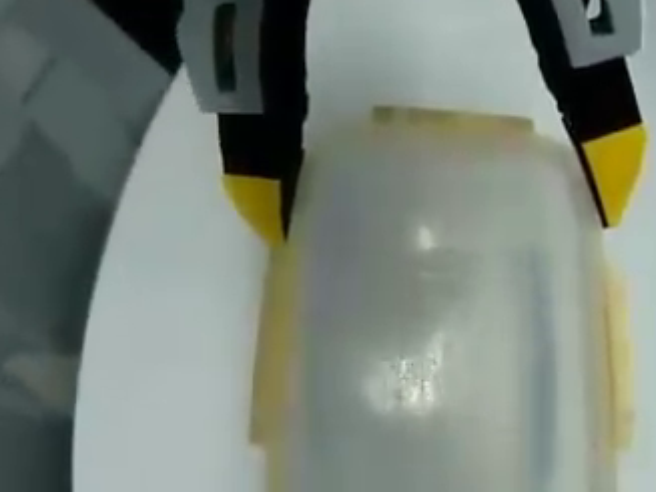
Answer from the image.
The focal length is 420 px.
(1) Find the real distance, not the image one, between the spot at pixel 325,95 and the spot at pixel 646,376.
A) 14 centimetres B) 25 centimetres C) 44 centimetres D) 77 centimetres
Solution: B) 25 centimetres
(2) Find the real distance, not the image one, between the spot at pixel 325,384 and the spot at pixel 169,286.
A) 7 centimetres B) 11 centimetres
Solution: B) 11 centimetres
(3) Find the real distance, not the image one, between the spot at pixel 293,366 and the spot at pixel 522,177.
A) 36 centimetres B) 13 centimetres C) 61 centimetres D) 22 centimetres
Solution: B) 13 centimetres
